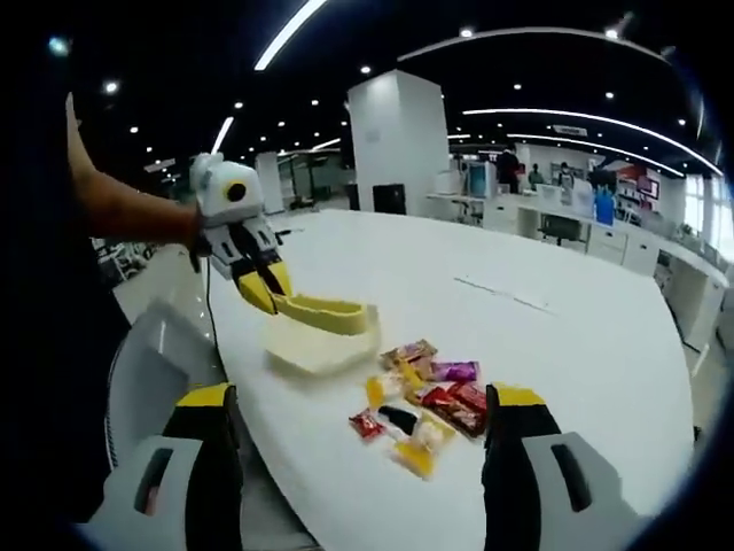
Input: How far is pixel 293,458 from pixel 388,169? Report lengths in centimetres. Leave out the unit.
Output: 327.0
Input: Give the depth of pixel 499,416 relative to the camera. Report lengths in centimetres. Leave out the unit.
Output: 7.5
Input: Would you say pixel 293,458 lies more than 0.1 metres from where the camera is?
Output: Yep
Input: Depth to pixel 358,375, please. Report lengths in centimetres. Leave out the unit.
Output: 35.1
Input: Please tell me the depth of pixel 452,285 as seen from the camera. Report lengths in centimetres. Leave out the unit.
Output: 59.3
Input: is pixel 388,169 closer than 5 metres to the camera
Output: Yep
